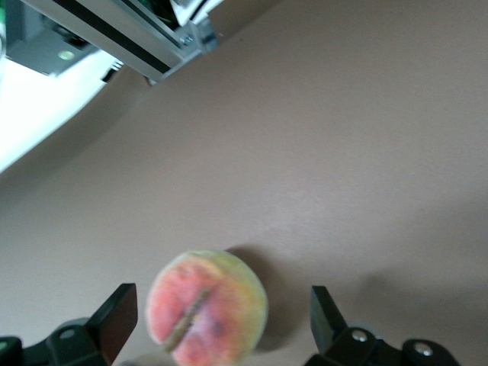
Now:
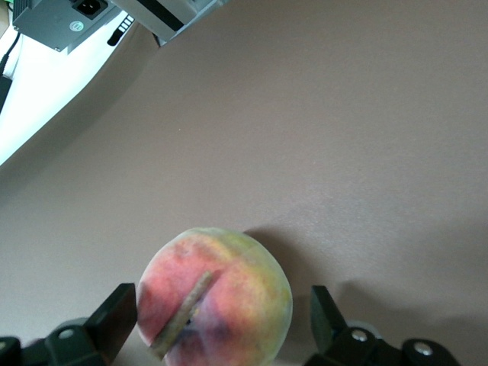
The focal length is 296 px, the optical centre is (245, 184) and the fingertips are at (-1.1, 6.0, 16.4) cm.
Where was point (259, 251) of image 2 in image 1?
[242, 268]
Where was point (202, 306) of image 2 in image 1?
[201, 313]
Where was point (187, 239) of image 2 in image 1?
[188, 262]
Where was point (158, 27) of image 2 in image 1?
[149, 71]
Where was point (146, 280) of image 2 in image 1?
[156, 294]
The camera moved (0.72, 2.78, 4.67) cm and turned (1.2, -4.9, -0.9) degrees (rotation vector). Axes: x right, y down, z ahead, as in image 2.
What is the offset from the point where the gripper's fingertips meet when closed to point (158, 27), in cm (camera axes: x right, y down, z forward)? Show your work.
Match in image 1: (149, 71)
Lens distortion: small
Corrected for the turn = (149, 71) rotated by (-1.2, 4.9, 0.9) degrees = (179, 79)
Disparity in y = 79 − 27 = 52 px
Pixels from centre = 79 − 184 = -105 px
Depth = (focal length × move down − pixels from centre × move ahead) ÷ disparity = (296 × 2.78 − (-105) × 4.67) ÷ 52 = (822.88 − (-490.35)) ÷ 52 = 1313.23 ÷ 52 = 25.3 cm
Right of the camera ≈ -7.6 cm
Down from the camera ≈ -13.6 cm
Offset = (right, down, depth) − fingertips = (-7.6, -13.6, 25.3) − (-1.1, 6.0, 16.4) = (-6.5, -19.6, 8.9) cm
If I closed now, would that point be between the fingertips? no
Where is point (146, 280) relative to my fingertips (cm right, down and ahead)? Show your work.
Match in image 1: (156, 294)
Lens distortion: small
Corrected for the turn = (156, 294) rotated by (-1.2, 4.9, 0.9) degrees = (181, 297)
Disparity in x = 181 − 146 = 35 px
Pixels from centre = 181 − 245 = -64 px
Depth = (focal length × move right − pixels from centre × move ahead) ÷ disparity = (296 × 0.72 − (-64) × 4.67) ÷ 35 = (213.12 − (-298.88)) ÷ 35 = 512 ÷ 35 = 14.6 cm
Right of the camera = (x − centre x) × depth ÷ focal length = (146 − 245) × 14.6 ÷ 296 = -4.9 cm
Down from the camera = (y − centre y) × depth ÷ focal length = (280 − 184) × 14.6 ÷ 296 = 4.7 cm
Offset = (right, down, depth) − fingertips = (-4.9, 4.7, 14.6) − (-1.1, 6.0, 16.4) = (-3.8, -1.3, -1.8) cm
If I closed now, would that point be between the fingertips? maybe
